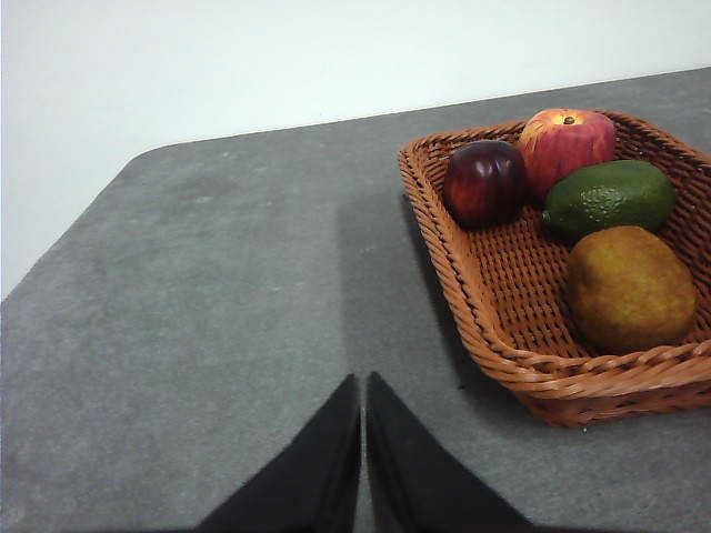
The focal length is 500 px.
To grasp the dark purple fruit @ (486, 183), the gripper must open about 0.061 metres.
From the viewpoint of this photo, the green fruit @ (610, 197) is 0.318 metres away.
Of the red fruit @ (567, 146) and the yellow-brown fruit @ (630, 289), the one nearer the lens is the yellow-brown fruit.
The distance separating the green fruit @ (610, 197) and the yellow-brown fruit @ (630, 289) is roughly 0.099 metres.
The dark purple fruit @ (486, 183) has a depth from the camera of 0.355 metres.
